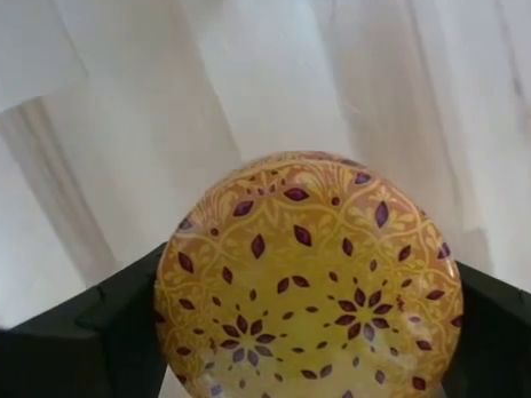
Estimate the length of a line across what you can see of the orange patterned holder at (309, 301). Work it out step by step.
True size: about 5.9 cm
Edge pixels: (158, 275), (457, 275)
Size in pixels = 457 - 158 = 299 px
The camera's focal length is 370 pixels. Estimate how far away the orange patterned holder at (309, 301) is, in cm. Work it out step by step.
Depth = focal length * true size / size in pixels = 370 * 5.9 / 299 = 7.3 cm
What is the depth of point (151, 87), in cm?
14.5
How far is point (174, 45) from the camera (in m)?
0.141
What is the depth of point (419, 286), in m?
0.071
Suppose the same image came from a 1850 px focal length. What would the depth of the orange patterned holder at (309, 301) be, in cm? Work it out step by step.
Depth = focal length * true size / size in pixels = 1850 * 5.9 / 299 = 36.5 cm
